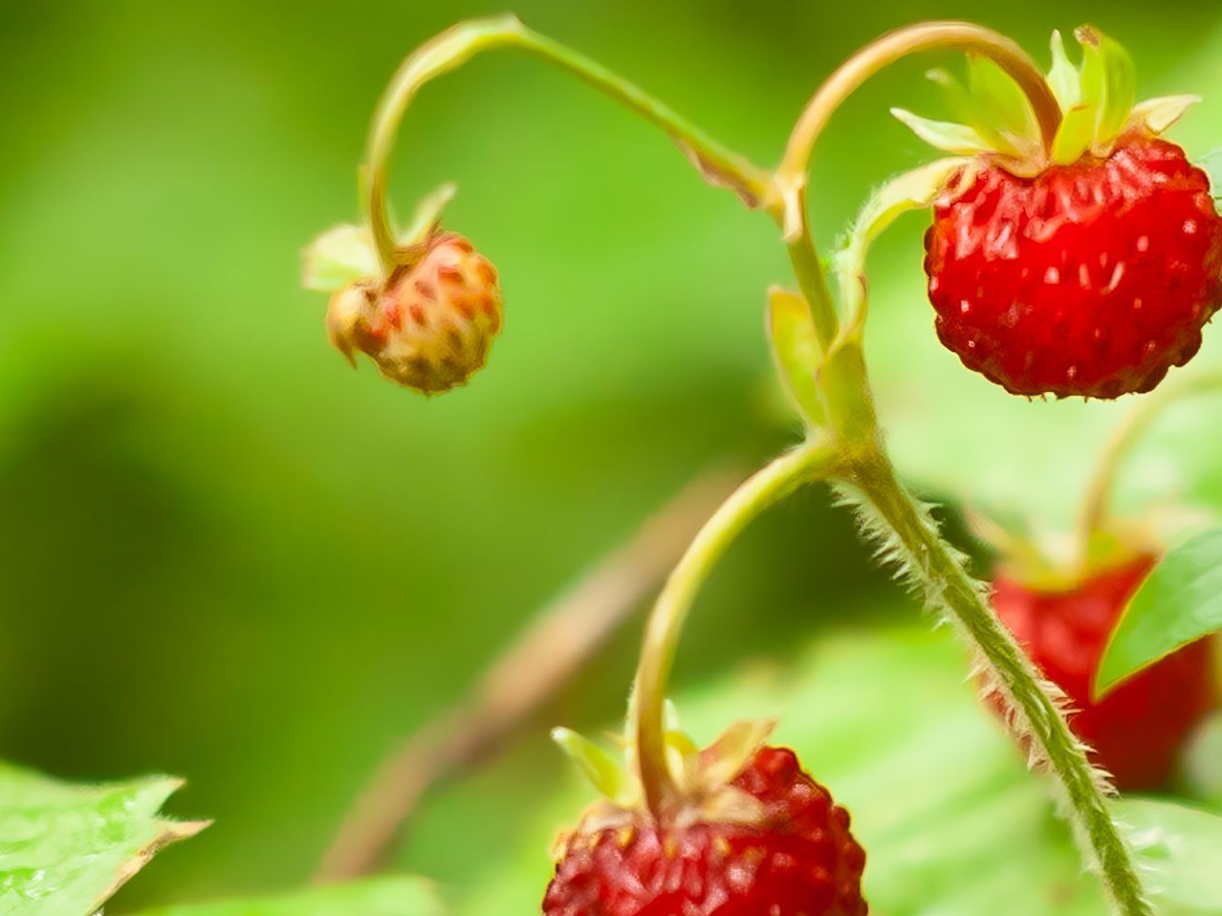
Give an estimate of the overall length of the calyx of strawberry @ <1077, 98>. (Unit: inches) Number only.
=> 0.5
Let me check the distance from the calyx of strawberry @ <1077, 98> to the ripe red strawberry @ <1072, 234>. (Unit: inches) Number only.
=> 0.4
